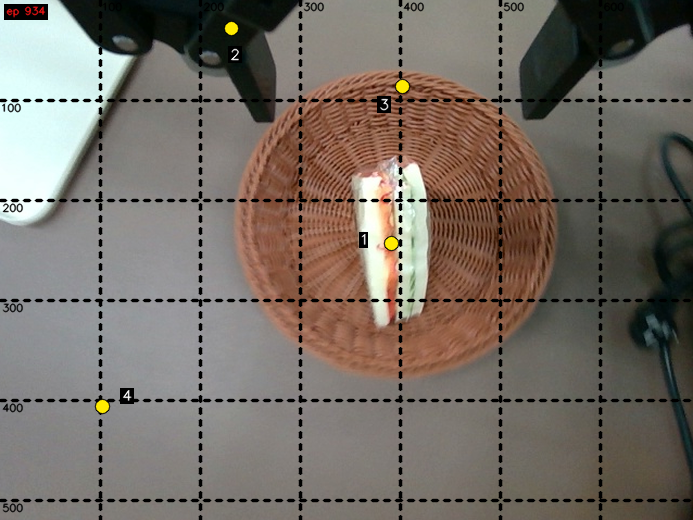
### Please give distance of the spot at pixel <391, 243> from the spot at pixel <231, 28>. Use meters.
0.267

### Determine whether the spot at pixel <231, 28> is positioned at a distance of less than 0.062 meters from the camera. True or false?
False.

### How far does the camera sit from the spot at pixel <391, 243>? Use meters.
0.350

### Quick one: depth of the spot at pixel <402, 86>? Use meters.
0.415

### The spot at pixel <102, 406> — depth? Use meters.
0.411

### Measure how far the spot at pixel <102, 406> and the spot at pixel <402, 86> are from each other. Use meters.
0.432

